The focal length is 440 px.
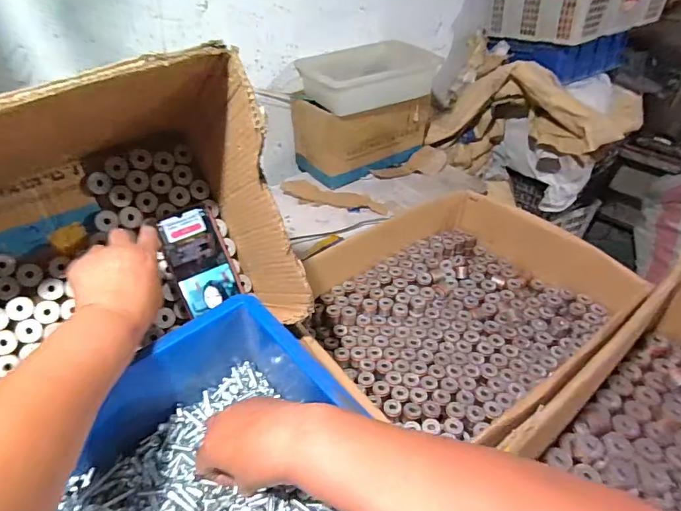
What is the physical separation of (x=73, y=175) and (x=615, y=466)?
2.625 feet

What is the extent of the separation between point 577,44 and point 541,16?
14.0 centimetres

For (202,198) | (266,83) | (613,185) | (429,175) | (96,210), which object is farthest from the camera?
(613,185)

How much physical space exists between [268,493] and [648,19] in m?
1.966

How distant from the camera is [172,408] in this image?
1.474 ft

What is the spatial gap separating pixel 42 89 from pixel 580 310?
2.391 feet

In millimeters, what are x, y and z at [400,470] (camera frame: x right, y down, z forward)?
(38, 137, 278)

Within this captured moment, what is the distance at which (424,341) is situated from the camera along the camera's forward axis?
0.672 m

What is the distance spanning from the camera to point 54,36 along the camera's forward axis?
860 millimetres

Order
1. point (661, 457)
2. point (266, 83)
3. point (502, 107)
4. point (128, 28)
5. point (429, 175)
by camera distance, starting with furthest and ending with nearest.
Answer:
point (502, 107)
point (429, 175)
point (266, 83)
point (128, 28)
point (661, 457)

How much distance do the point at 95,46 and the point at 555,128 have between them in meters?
1.197

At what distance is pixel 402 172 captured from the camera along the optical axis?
55.54 inches

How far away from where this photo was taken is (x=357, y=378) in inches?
24.26

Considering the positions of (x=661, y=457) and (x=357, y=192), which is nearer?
(x=661, y=457)

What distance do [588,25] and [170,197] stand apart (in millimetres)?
1411

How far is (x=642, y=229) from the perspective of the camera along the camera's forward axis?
2070 millimetres

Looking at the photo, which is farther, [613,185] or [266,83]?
[613,185]

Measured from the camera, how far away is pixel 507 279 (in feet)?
2.562

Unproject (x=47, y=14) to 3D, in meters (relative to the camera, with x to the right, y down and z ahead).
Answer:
(-0.579, -0.475, 0.836)

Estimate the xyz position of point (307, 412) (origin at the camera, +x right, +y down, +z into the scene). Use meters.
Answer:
(-0.025, 0.115, 0.316)

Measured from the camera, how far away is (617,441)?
25.10 inches

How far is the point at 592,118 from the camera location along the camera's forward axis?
4.033ft

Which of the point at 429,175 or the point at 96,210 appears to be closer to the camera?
the point at 96,210
